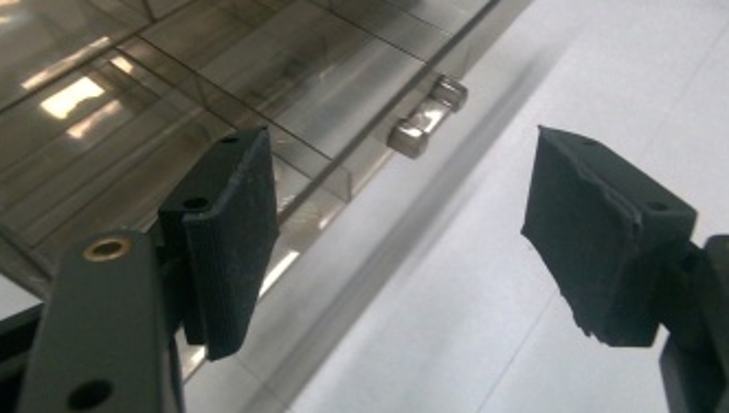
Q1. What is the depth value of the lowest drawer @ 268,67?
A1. 19.7 centimeters

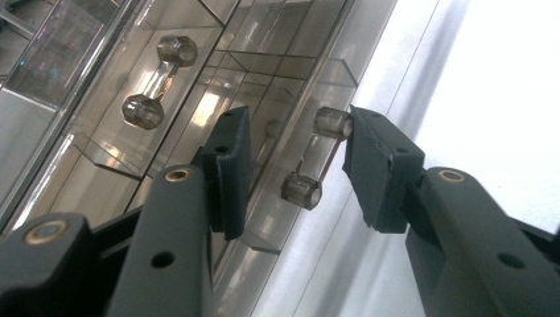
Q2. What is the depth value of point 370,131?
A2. 9.5 centimeters

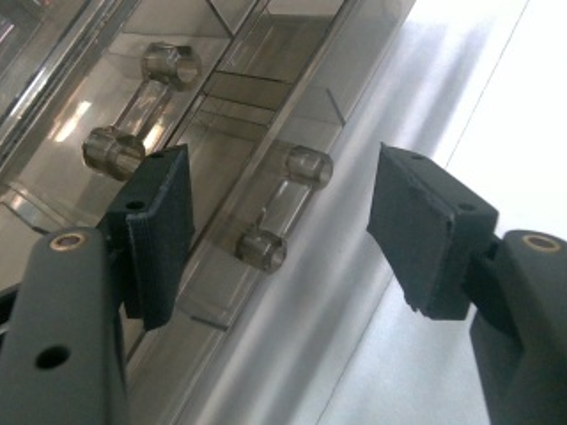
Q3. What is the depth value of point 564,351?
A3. 5.1 centimeters

